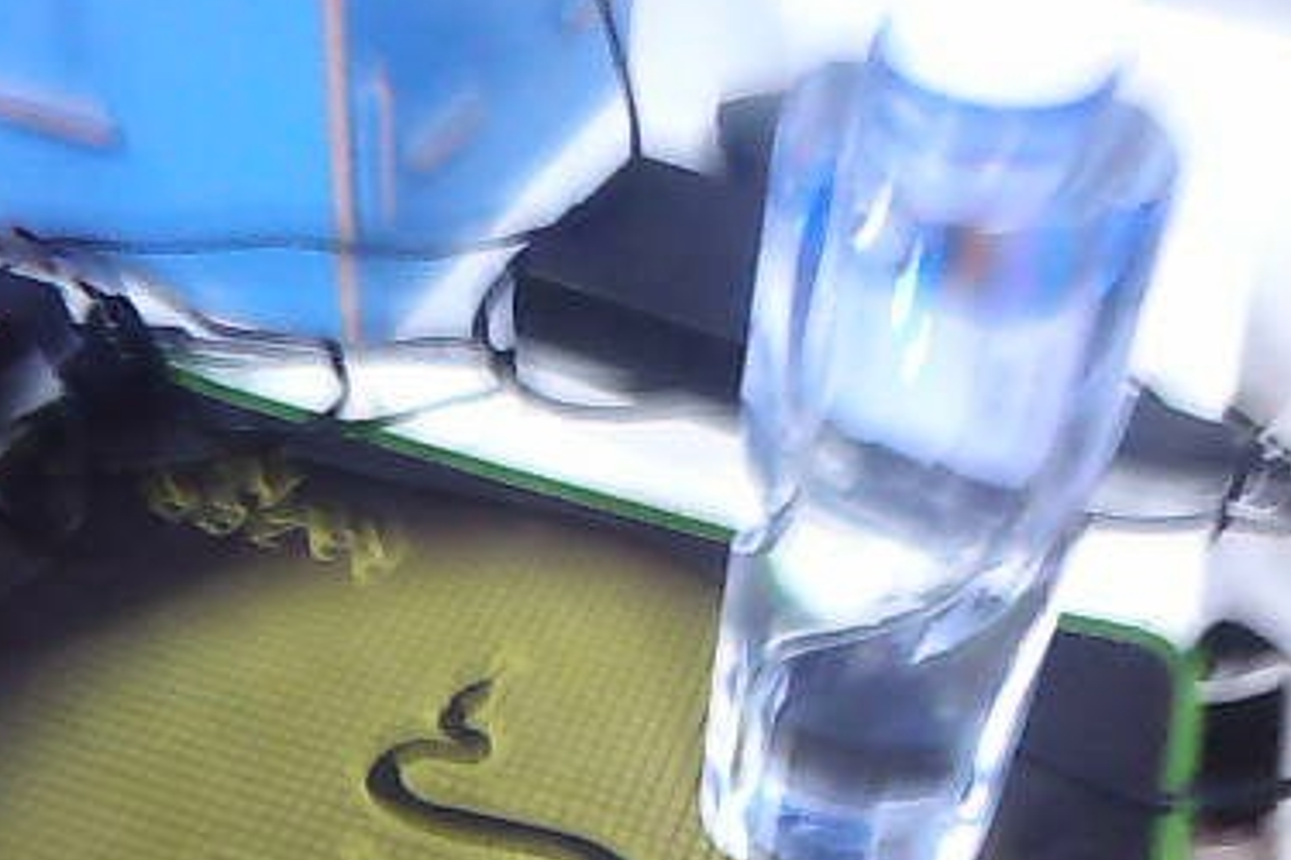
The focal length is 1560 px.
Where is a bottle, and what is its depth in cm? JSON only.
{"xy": [965, 215], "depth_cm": 20.6}
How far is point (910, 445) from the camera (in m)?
0.23
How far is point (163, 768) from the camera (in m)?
0.31
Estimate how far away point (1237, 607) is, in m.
0.39
